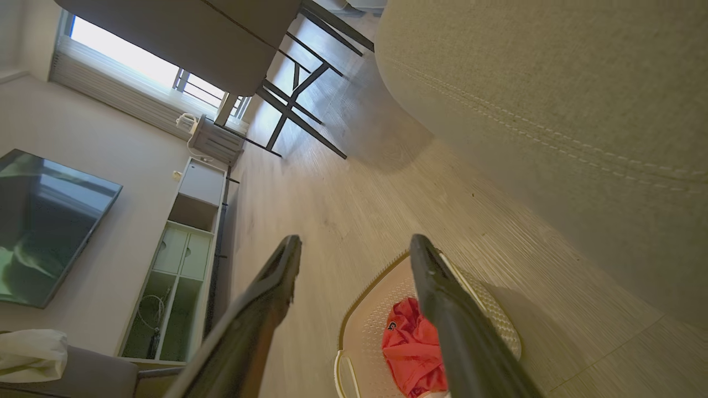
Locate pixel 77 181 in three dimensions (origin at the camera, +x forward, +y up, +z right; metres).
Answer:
(1.996, 0.111, -2.098)

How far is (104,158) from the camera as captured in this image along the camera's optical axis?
7.570 ft

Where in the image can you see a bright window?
(126, 56)

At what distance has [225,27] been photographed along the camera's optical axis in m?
0.76

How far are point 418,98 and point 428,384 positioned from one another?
427mm

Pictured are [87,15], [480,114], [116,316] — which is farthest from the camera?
[116,316]

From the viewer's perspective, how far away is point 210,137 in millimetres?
2851

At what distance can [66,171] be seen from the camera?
201.0 centimetres

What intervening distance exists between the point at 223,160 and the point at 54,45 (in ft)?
6.10

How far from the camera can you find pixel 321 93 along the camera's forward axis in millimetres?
1670

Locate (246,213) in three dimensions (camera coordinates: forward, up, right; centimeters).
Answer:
(212.2, -13.5, -83.3)

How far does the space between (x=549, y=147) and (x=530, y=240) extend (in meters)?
0.34

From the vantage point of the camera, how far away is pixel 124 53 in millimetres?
2706

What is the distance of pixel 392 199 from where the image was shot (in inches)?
30.85

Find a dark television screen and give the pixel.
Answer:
(43, 226)

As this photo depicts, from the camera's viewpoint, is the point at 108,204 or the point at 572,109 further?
the point at 108,204

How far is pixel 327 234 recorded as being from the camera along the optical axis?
101.9 centimetres

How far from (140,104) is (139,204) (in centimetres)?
133.2

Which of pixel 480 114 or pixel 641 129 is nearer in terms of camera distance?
pixel 641 129
